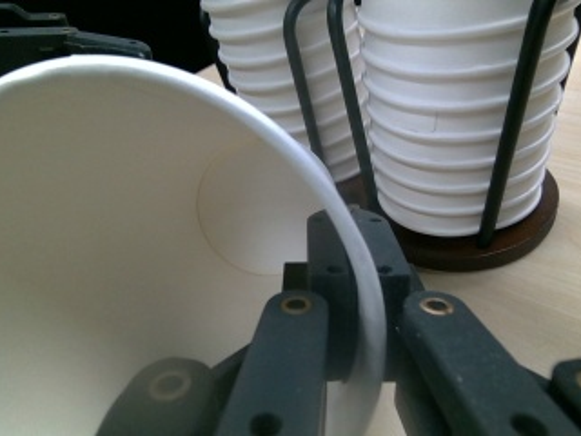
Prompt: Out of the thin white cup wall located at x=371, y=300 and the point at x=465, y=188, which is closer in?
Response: thin white cup wall located at x=371, y=300

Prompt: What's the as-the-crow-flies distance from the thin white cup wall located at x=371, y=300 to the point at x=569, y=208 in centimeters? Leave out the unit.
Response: 19.1

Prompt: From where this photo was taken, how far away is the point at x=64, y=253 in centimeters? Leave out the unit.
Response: 12.0

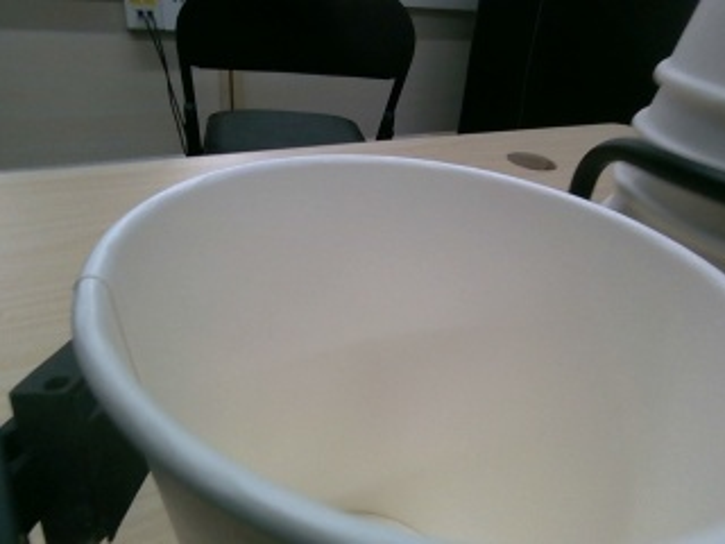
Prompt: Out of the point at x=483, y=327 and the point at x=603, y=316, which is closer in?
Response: point at x=603, y=316

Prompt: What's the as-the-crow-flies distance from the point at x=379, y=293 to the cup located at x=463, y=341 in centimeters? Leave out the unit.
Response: 2.4

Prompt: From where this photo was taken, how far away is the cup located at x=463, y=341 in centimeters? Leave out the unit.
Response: 12.0

